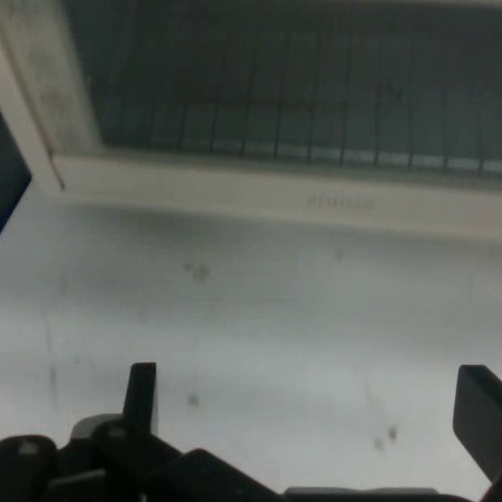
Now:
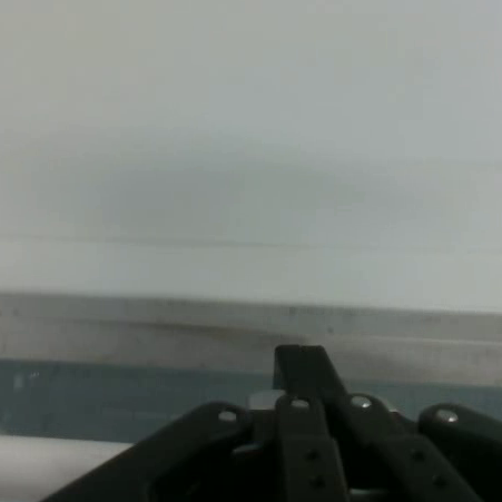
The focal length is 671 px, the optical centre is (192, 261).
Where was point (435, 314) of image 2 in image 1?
out of view
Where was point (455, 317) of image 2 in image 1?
out of view
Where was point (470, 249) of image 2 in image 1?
out of view
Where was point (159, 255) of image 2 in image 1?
out of view
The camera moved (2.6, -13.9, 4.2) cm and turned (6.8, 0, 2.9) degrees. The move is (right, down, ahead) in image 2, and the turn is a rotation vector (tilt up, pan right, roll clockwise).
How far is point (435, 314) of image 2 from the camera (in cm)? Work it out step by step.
Match in image 1: out of view, so can't triangulate
Depth ≈ 19.2 cm
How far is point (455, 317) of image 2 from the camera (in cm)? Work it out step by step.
Match in image 1: out of view, so can't triangulate
Depth ≈ 19.2 cm
